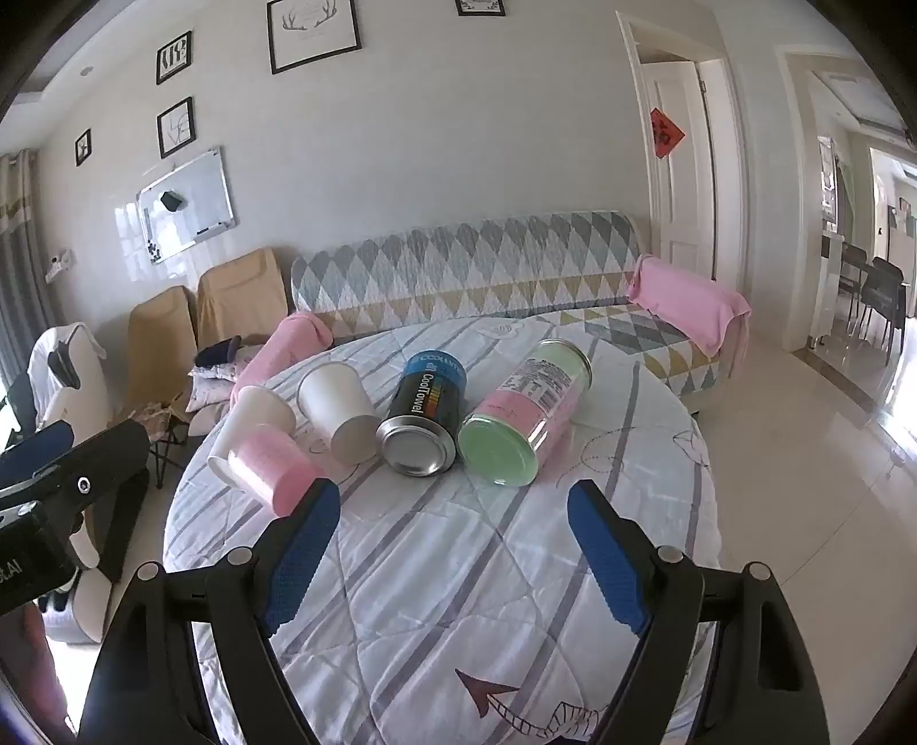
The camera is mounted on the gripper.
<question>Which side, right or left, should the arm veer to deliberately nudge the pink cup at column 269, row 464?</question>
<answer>left</answer>
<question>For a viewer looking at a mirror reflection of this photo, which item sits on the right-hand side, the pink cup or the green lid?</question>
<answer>the pink cup</answer>
